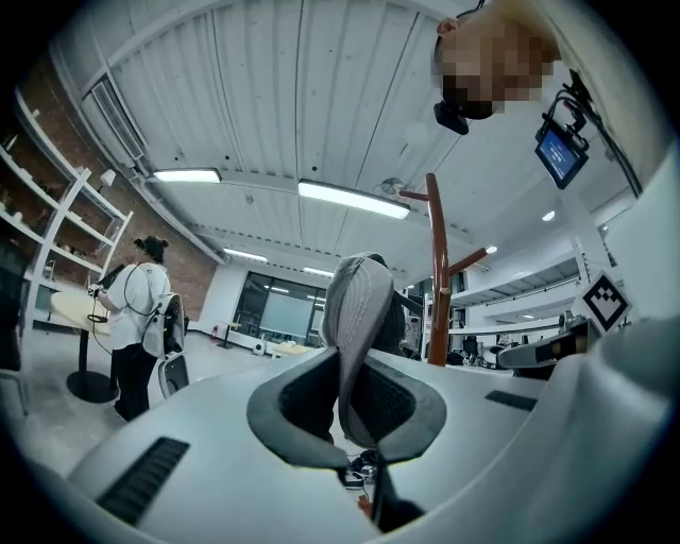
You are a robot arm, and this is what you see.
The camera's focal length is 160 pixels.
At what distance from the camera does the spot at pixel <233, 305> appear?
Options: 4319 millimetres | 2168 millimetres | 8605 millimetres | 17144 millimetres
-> 4319 millimetres
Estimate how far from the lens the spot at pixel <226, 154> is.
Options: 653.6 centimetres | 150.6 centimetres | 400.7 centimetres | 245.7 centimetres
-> 150.6 centimetres
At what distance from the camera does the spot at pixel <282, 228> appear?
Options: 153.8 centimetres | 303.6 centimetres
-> 303.6 centimetres
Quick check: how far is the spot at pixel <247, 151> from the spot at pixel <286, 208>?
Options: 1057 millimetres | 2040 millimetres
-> 1057 millimetres
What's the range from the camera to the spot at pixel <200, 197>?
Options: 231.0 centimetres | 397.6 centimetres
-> 231.0 centimetres
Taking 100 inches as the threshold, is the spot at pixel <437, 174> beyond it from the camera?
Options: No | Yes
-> No
